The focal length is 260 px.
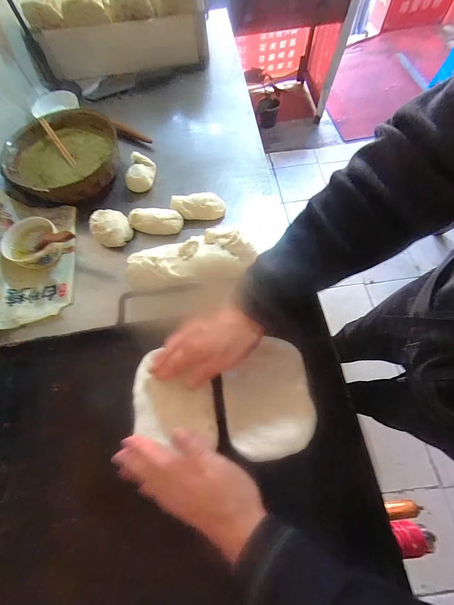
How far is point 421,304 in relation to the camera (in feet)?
1.427

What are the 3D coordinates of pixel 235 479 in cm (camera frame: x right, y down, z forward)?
(0.9, 17.9, 26.5)

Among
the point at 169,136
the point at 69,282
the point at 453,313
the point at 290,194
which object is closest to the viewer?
the point at 453,313

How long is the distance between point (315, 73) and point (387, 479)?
284.1 cm

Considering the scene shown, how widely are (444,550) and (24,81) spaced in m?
2.138

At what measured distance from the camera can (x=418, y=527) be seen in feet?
1.144

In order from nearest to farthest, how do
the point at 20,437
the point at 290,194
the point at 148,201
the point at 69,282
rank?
1. the point at 20,437
2. the point at 69,282
3. the point at 148,201
4. the point at 290,194

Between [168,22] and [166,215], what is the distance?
2.093 ft

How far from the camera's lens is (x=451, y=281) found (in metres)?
0.331

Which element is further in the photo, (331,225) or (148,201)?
(148,201)

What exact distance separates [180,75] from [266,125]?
1.388m

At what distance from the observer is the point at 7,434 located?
0.388 metres

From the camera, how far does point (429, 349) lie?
1.122 ft

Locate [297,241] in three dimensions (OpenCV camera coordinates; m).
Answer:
(0.078, -0.067, 0.290)

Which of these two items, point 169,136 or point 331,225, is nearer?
point 331,225

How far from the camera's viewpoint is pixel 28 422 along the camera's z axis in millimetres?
408

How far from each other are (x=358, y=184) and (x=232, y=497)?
33.2 centimetres

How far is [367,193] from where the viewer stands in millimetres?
260

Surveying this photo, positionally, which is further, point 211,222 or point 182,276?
point 211,222

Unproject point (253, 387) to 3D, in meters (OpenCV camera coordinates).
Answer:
(0.036, 0.118, 0.366)

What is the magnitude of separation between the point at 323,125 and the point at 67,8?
1.825m

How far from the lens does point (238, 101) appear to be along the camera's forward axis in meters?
0.812

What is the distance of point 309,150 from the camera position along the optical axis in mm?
1928
